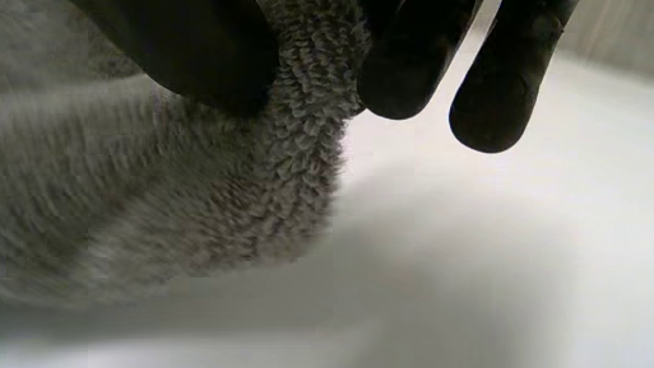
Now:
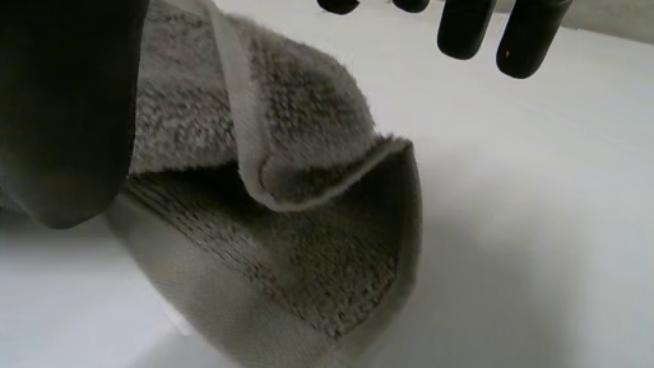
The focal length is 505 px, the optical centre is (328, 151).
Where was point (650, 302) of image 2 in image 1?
out of view
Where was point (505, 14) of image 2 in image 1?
out of view
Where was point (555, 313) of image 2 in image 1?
out of view
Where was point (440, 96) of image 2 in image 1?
[643, 196]
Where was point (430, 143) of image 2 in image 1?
out of view
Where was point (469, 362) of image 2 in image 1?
out of view
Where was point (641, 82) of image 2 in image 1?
out of view
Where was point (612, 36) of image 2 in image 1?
out of view
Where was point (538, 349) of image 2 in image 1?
out of view
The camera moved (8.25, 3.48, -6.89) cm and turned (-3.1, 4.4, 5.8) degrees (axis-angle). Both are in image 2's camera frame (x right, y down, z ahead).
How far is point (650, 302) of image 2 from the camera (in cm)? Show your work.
Same point in image 1: out of view, so can't triangulate
Depth ~ 18.8 cm
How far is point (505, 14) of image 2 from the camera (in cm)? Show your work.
Same point in image 1: out of view, so can't triangulate
Depth ~ 65.2 cm
